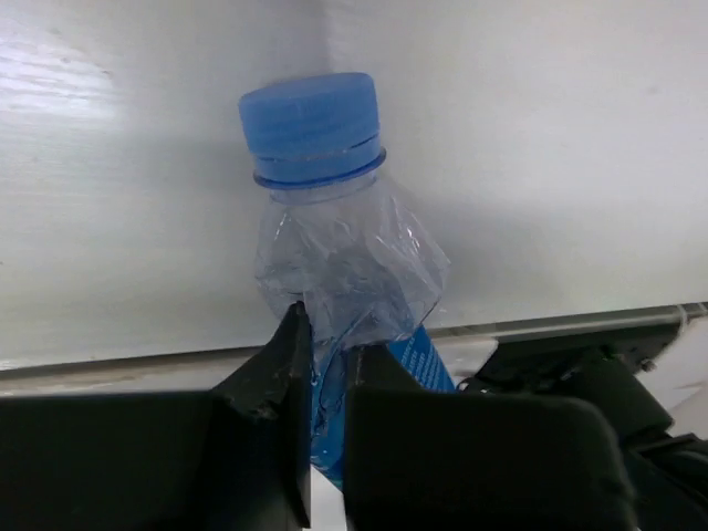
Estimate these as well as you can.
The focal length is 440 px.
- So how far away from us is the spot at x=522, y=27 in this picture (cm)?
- The estimated depth of the spot at x=522, y=27 from the camera is 13.3 cm.
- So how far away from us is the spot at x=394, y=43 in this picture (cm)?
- The estimated depth of the spot at x=394, y=43 from the camera is 12.3 cm.
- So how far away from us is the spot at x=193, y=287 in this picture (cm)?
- The estimated depth of the spot at x=193, y=287 from the camera is 16.0 cm.
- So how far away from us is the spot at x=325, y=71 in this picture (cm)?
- The estimated depth of the spot at x=325, y=71 from the camera is 12.2 cm.
